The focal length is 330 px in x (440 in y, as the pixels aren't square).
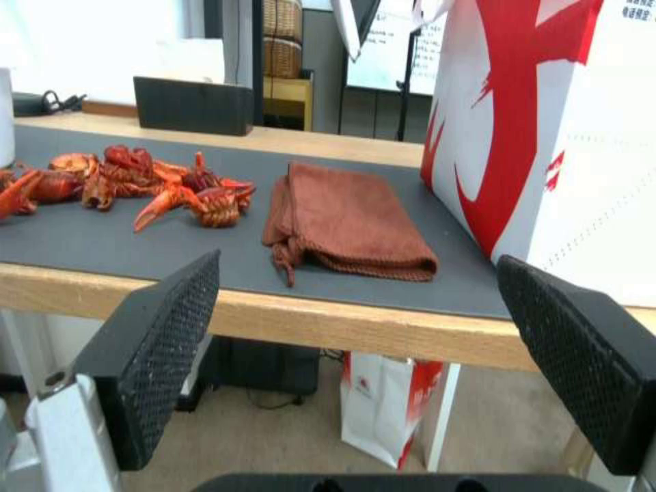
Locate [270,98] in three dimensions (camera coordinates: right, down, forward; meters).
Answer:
(-0.394, -0.758, 2.265)

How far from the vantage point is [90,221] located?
11.89 inches

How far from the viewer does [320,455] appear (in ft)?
3.373

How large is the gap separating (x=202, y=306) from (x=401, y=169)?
19.77 inches

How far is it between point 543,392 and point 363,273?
1.405m

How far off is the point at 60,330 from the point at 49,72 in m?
0.587

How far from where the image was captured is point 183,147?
56.9cm

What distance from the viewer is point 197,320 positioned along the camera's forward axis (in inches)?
4.08

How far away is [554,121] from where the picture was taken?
0.745 ft

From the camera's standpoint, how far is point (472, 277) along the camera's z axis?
27.7cm

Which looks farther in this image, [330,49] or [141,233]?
[330,49]

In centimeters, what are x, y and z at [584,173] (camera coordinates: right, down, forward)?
(17.8, -3.9, 23.1)

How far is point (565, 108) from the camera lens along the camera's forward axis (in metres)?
0.219

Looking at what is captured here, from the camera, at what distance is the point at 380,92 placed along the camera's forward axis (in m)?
2.479

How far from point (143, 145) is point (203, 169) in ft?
0.922

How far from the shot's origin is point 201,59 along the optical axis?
0.674m

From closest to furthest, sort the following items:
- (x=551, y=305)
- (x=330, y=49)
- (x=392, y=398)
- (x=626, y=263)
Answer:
(x=551, y=305), (x=626, y=263), (x=392, y=398), (x=330, y=49)

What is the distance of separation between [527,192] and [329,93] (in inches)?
98.13

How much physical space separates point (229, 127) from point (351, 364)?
2.008 feet

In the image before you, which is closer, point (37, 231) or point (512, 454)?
point (37, 231)

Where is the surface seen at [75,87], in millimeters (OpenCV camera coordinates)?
(-633, -300, 828)

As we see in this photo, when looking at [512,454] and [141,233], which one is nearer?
[141,233]

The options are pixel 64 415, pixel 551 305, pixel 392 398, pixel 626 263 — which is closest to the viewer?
pixel 64 415
